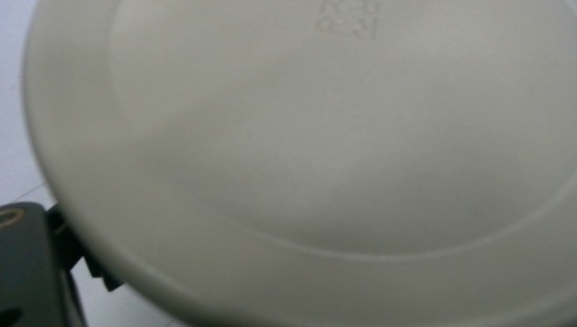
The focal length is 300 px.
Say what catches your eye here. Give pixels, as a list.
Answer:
- cream lid [327,136]

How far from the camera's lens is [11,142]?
155 mm

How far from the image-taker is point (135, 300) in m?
0.125

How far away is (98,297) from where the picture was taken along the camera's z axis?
0.126 meters

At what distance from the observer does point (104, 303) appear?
0.409ft

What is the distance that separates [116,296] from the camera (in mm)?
126
